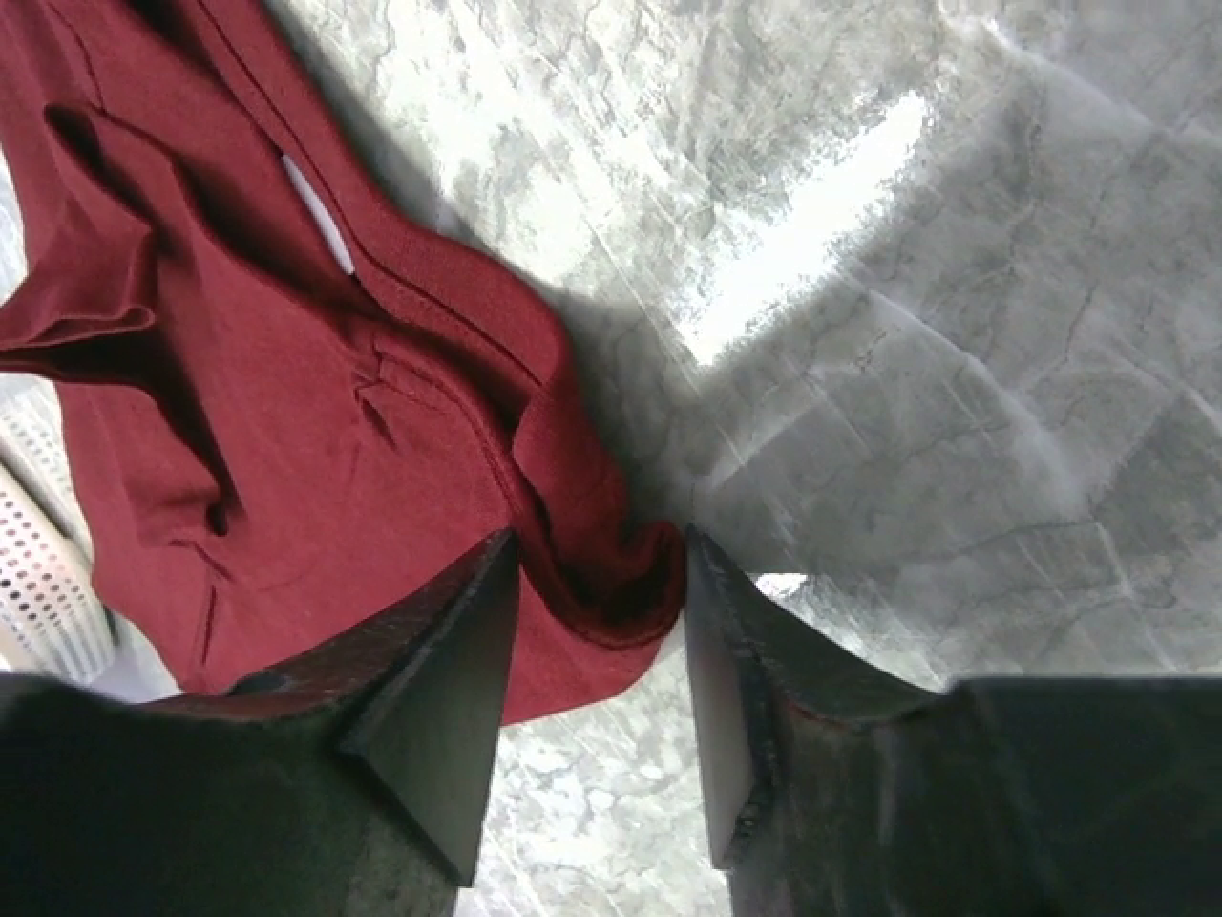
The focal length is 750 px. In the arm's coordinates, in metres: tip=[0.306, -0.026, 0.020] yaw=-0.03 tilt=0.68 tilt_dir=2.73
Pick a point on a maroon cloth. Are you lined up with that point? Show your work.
Maroon cloth: pixel (294, 430)
Spot straight below the gripper: (606, 541)
Error right in the image ≈ -0.113 m
Error up in the image ≈ -0.017 m (as if seen from straight overhead; perspective puts the point's pixel above the landing spot)
Image right, in the arm's axes = (cos(yaw), sin(yaw)) = (cos(-0.03), sin(-0.03)) = (1.000, -0.030)
Image up, in the arm's axes = (-sin(yaw), cos(yaw)) = (0.030, 1.000)
Move = error right * image right + error up * image up = -0.113 * (1.000, -0.030) + (-0.017) * (0.030, 1.000) = (-0.114, -0.014) m
Target = tip + move = (0.306, -0.026) + (-0.114, -0.014) = (0.192, -0.040) m
Length of the move = sqrt((-0.114)^2 + (-0.014)^2) = 0.115 m
Lined up (within 0.02 m)? 0.115 >= 0.02, so no
